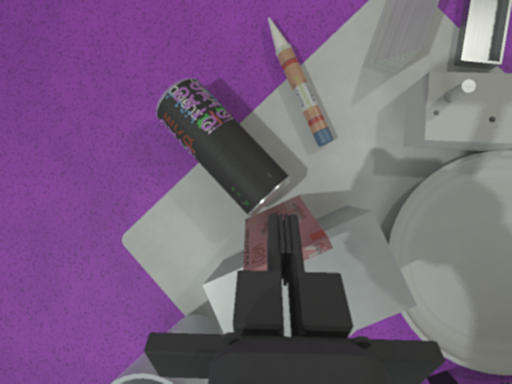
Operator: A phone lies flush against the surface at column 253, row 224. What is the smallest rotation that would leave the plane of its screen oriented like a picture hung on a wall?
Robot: Approximately 15°
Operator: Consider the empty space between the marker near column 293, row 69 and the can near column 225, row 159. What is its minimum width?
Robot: Approximately 44 millimetres
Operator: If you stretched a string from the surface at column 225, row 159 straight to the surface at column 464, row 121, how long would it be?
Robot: Approximately 202 millimetres
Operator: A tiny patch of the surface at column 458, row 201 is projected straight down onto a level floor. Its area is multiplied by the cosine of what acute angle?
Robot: Approximately 0°
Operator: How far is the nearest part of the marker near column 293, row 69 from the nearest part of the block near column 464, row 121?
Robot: Approximately 69 millimetres
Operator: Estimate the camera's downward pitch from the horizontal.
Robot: Approximately 85°
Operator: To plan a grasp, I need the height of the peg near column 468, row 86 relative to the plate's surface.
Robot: Approximately 23 millimetres
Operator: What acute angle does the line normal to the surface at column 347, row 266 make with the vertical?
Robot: Approximately 0°
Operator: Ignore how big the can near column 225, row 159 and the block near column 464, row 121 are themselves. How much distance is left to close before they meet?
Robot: Approximately 116 millimetres
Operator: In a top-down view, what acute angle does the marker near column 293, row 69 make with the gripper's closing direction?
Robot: Approximately 65°
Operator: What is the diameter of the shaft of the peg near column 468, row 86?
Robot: Approximately 10 millimetres
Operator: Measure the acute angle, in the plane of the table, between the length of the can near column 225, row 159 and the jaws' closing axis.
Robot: Approximately 46°
